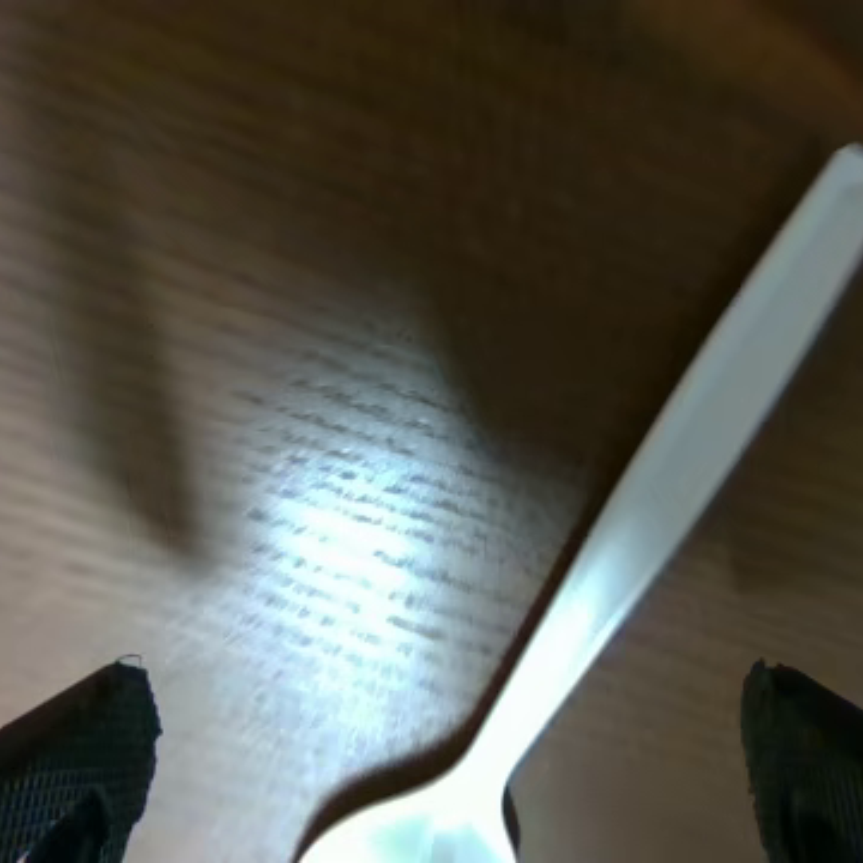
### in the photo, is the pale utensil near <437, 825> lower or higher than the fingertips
Lower.

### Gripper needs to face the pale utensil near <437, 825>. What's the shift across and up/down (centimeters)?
Right 0.0cm, down 4.2cm.

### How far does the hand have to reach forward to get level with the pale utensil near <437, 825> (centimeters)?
1.6cm.

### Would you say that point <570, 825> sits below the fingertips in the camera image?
Yes.

